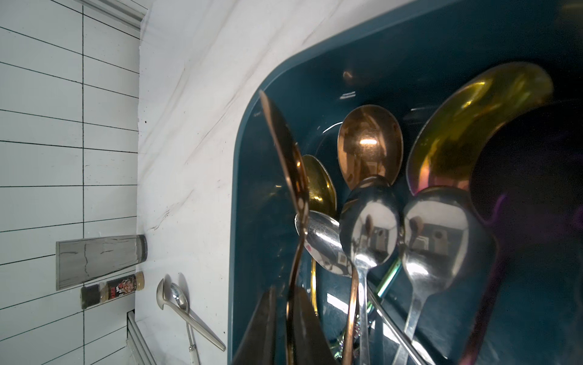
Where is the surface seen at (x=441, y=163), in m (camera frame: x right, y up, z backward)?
(0.073, 0.008, -0.093)

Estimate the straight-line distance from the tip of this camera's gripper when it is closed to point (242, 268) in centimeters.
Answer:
4.8

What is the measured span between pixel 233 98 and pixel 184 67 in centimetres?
15.6

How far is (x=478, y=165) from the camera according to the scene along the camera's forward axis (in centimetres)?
9.7

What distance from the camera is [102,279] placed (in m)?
0.455

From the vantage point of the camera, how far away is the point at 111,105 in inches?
19.94

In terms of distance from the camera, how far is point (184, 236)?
0.333 m

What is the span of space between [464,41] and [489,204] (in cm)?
6.8

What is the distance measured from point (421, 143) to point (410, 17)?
0.051 metres

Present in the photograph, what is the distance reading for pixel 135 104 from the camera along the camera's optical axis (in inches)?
21.25

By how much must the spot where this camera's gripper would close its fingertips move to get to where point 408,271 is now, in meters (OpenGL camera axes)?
(0.067, 0.006, -0.014)

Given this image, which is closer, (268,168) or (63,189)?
(268,168)

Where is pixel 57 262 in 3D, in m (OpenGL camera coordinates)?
(-0.399, -0.132, -0.360)

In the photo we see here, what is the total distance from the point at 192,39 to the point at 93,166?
401mm

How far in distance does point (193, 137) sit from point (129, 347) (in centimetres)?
60.7

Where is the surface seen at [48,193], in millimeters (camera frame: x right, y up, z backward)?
(-508, -22, -439)

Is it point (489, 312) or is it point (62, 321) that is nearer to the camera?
point (489, 312)

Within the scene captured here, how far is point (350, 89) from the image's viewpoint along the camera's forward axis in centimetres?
11.5

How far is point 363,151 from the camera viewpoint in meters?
0.117

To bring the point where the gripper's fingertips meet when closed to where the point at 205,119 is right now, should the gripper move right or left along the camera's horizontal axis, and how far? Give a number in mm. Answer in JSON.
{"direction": "left", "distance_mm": 110}

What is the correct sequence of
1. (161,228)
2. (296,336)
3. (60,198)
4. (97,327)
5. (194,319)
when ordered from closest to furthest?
1. (296,336)
2. (194,319)
3. (161,228)
4. (60,198)
5. (97,327)

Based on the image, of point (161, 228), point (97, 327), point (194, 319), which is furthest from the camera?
point (97, 327)

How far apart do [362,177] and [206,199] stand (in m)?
0.225

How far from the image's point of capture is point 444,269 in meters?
0.099

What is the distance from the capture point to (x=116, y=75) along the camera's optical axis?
1.669 ft

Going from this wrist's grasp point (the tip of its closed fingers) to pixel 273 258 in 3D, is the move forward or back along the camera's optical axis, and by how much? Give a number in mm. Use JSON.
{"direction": "forward", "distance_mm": 57}

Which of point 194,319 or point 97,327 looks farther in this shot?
point 97,327
